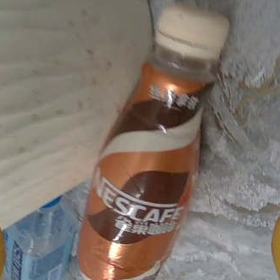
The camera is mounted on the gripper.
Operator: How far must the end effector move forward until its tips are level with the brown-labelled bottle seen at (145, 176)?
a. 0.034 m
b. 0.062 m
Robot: b
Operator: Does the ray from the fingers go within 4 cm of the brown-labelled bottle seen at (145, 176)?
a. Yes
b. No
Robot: a
